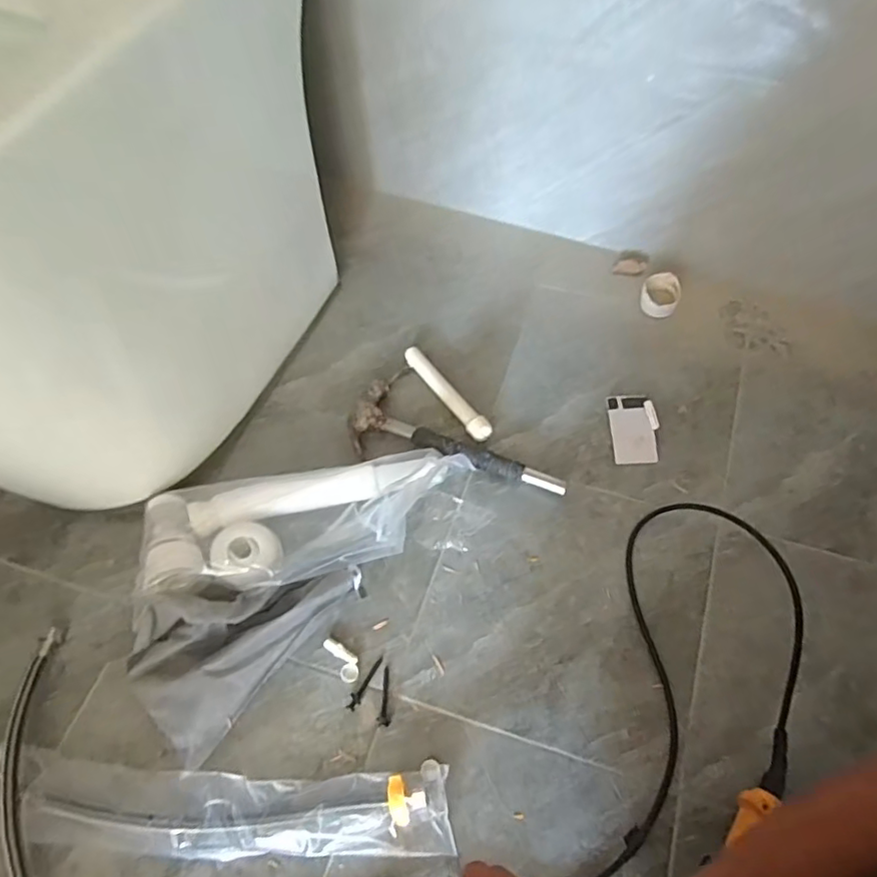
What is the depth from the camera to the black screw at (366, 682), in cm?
58.1
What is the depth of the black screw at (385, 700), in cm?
57.8
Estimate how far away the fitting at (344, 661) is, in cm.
59.4
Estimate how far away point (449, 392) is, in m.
0.711
